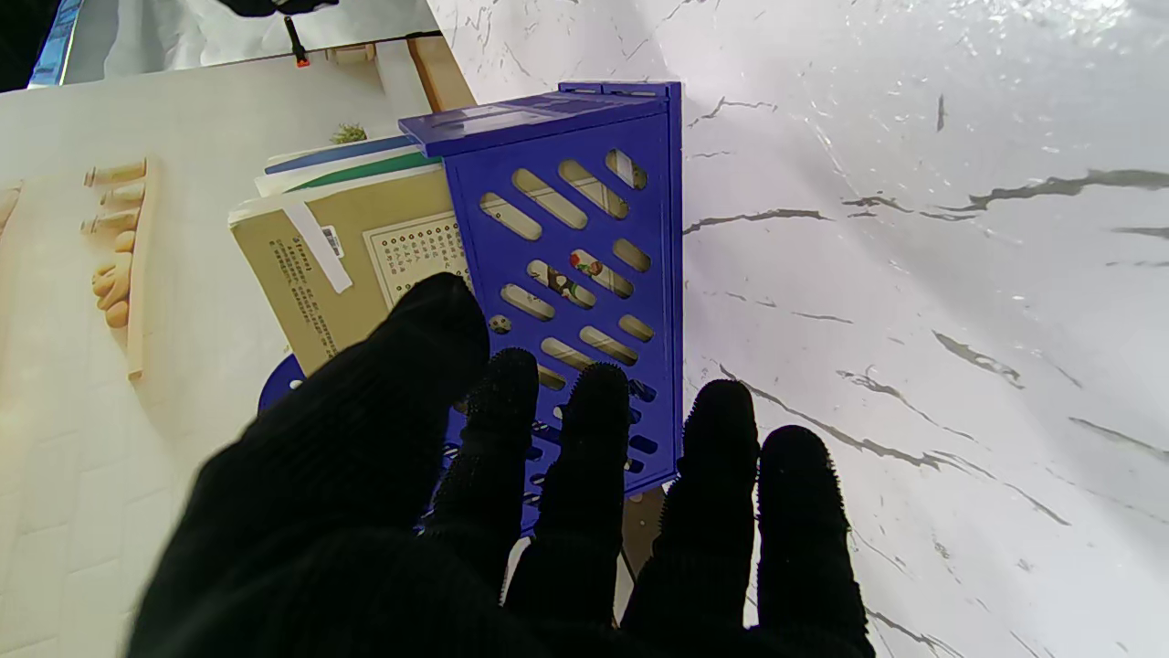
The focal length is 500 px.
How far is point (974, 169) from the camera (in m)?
0.132
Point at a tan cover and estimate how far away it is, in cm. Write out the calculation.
Position in the image: (365, 255)
Edge pixels: (265, 295), (450, 198)
Apparent size = √((450 − 265)² + (295 − 198)²) = 209 px
True size ≈ 9.6 cm
Depth = focal length × true size / apparent size = 500 × 9.6 / 209 = 23.0 cm
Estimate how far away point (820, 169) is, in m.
0.179
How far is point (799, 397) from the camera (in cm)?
22.7
